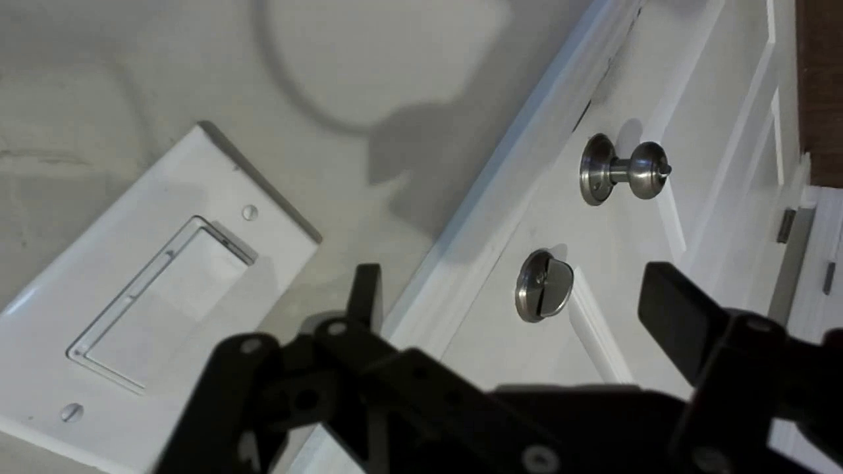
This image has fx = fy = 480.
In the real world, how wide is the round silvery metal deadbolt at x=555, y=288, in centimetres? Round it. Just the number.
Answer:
5
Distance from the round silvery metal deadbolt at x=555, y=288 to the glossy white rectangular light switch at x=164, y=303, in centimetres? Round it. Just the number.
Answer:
30
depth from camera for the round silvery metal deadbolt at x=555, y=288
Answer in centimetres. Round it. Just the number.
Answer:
40
